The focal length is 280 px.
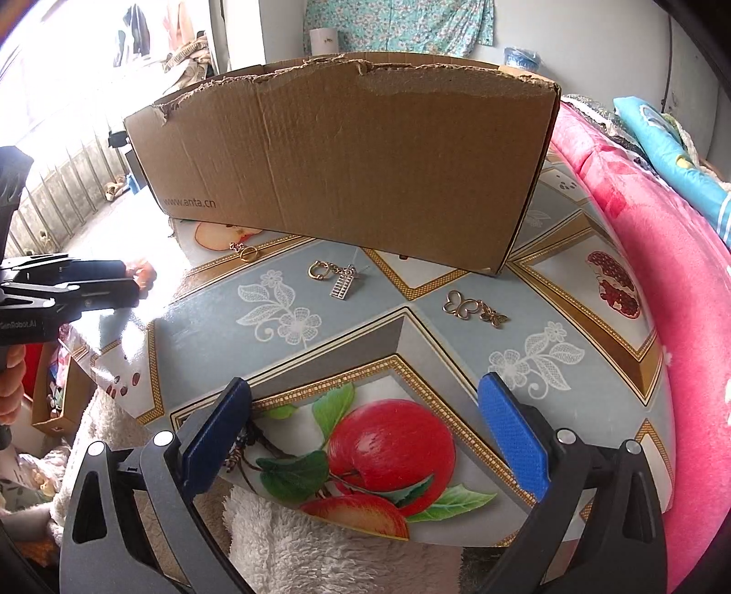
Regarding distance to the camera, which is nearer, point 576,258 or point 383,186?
point 383,186

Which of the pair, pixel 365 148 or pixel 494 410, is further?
pixel 365 148

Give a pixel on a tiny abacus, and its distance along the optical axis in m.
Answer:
[336,277], 0.159 m

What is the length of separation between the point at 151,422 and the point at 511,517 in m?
0.172

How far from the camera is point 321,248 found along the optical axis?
17.5cm

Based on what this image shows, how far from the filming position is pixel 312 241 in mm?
180

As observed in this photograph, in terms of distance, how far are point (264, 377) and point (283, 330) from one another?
0.027 metres

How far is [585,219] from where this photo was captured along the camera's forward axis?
0.187 meters

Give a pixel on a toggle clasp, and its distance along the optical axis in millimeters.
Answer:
(245, 251), 178 millimeters

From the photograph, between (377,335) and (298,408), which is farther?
(377,335)

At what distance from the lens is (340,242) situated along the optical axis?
6.98 inches

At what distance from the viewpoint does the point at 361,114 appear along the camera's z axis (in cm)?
10.5

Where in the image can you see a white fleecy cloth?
(293,544)

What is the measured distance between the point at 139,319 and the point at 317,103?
0.170 metres

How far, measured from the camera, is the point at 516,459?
0.230 ft

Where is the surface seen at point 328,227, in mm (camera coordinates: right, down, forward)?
(-21, -46, 169)

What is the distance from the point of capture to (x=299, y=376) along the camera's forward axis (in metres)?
0.122

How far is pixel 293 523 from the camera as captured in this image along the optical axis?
0.082 m

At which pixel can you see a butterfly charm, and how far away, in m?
[473,309], 0.142 m

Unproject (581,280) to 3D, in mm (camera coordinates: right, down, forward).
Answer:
(147, -14, 145)

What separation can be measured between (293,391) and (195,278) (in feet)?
0.360
